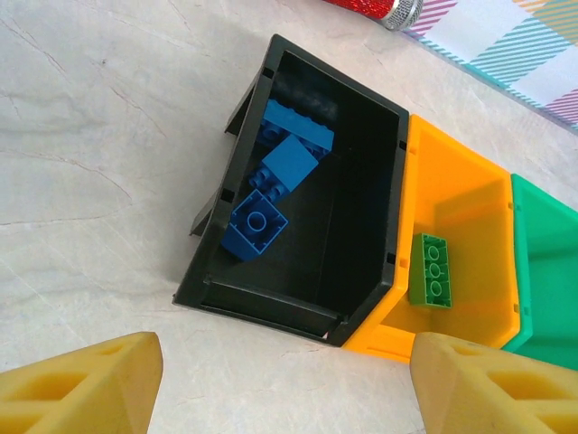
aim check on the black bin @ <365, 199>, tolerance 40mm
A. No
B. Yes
A. No
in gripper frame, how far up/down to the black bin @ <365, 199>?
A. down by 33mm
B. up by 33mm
A. down by 33mm
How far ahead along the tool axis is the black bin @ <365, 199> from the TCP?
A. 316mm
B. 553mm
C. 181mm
C. 181mm
